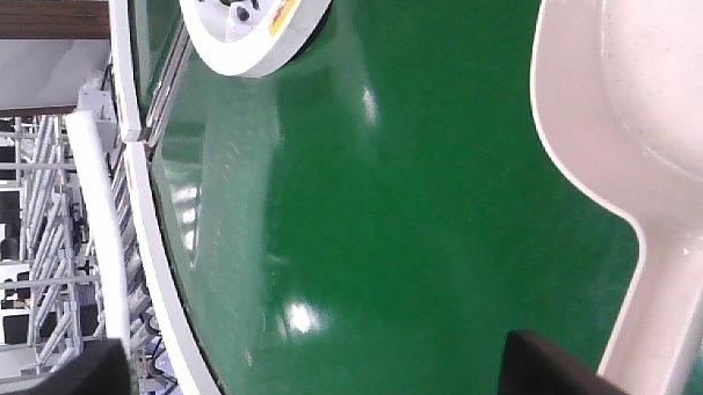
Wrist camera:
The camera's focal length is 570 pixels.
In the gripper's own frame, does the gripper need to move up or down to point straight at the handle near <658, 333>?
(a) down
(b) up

(a)

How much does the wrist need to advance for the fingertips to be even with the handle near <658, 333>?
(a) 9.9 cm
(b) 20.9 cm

(a)

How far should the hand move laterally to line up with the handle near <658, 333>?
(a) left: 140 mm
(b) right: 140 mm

(b)

